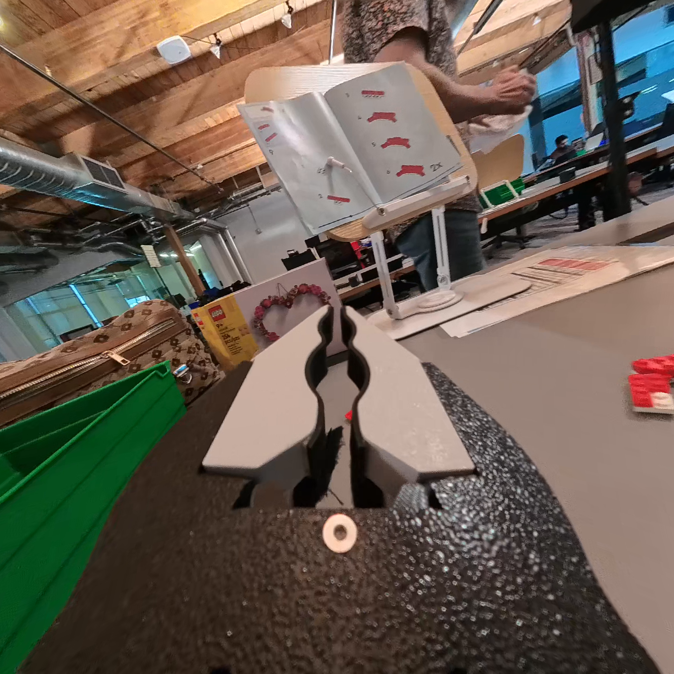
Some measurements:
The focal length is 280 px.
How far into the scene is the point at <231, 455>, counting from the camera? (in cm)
6.6 centimeters
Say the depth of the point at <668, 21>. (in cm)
447.9 centimeters
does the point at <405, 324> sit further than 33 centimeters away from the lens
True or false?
True
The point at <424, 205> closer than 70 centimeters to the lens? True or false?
True
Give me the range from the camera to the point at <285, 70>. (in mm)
355 millimeters
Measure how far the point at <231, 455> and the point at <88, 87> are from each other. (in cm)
420.2 centimeters
